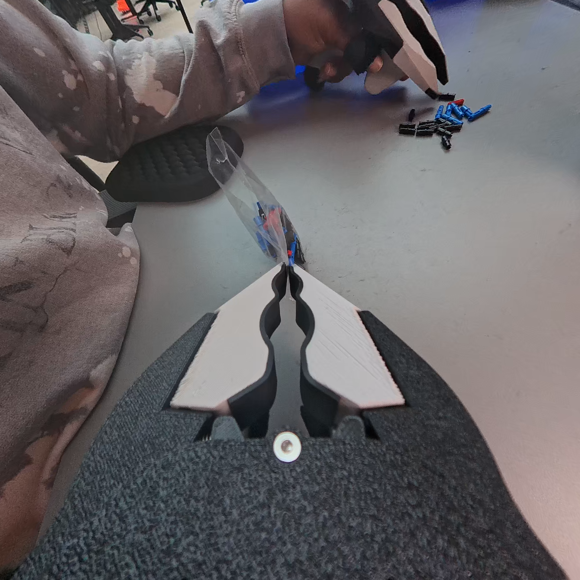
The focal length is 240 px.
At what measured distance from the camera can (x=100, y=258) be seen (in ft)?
0.67

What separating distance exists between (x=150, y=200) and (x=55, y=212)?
0.340ft

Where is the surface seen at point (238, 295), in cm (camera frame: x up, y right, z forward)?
(-0.3, -2.3, 10.9)

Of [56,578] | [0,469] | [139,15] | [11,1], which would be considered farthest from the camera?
[139,15]

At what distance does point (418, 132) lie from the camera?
0.25 metres

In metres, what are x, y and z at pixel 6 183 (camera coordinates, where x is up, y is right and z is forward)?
(0.078, -0.208, 0.178)

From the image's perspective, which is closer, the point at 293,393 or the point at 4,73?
the point at 293,393

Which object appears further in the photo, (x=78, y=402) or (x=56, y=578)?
(x=78, y=402)

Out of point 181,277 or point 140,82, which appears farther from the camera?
point 140,82

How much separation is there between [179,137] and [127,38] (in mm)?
4881

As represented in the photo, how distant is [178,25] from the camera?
3353mm

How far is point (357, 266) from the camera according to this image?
19.6 centimetres

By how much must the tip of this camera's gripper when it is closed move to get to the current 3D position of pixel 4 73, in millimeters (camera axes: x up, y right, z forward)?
(187, -264, 73)

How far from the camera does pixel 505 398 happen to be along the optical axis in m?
0.14

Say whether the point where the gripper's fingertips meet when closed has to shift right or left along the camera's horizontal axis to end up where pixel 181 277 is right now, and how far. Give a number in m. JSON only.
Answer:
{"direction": "left", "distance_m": 0.103}

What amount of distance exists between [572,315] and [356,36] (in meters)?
0.31

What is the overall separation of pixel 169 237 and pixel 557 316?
324 mm

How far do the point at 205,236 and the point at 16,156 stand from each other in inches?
5.81

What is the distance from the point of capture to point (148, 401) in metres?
0.07

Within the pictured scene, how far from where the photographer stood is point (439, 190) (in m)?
0.21

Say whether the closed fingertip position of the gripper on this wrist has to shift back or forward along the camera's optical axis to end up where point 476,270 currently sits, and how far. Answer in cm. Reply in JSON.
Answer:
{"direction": "forward", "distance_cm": 2.0}

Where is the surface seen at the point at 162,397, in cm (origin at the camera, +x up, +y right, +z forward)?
(-2.9, -3.4, 6.6)

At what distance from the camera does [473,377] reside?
0.14 metres

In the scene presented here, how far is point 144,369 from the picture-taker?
0.19m

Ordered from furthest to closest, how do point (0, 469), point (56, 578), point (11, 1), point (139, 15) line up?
point (139, 15) → point (11, 1) → point (0, 469) → point (56, 578)

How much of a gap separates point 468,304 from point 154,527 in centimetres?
19.0

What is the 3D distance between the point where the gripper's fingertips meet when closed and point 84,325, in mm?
168
